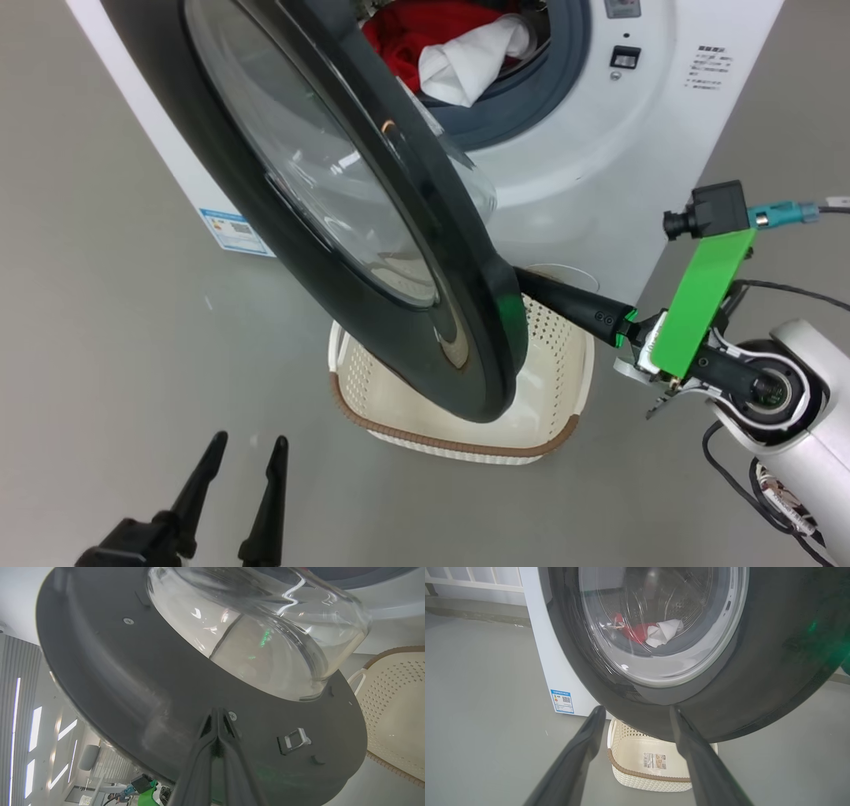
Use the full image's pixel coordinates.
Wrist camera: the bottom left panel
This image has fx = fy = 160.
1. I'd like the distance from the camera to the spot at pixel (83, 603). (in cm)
roughly 12.3 cm
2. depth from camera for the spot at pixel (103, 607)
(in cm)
roughly 12.8 cm
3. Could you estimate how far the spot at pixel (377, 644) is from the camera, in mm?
roughly 421 mm
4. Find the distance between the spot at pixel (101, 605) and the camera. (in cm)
roughly 12.9 cm
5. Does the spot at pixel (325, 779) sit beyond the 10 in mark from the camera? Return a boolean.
false
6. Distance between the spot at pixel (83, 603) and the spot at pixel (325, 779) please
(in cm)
roughly 24.5 cm
